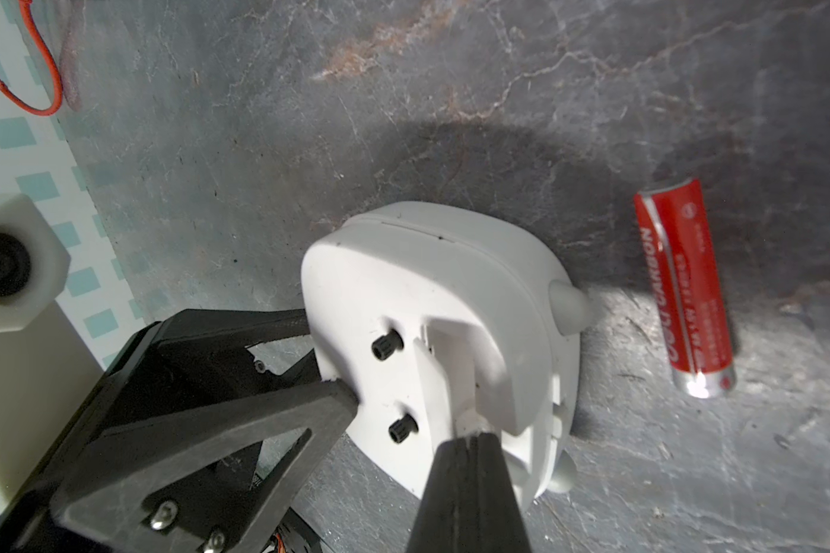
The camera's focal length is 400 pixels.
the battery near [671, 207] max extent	4.8 centimeters.
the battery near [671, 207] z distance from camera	8.4 centimeters.
